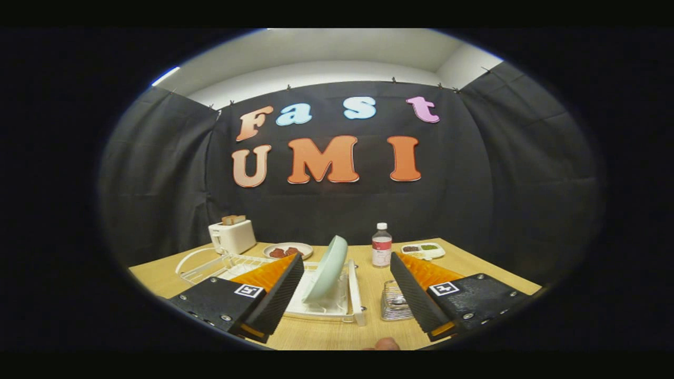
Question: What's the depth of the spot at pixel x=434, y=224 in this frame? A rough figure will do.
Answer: 770 mm

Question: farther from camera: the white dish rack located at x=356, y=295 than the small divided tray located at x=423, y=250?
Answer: no

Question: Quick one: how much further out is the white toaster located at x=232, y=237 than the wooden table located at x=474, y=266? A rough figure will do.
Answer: 177 mm

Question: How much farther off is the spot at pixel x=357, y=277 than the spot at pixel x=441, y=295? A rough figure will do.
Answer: 400 mm

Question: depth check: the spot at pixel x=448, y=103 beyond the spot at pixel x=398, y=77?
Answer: no

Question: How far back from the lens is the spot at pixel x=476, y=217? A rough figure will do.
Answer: 719 mm

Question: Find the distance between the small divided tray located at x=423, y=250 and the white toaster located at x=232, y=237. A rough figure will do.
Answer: 752 mm

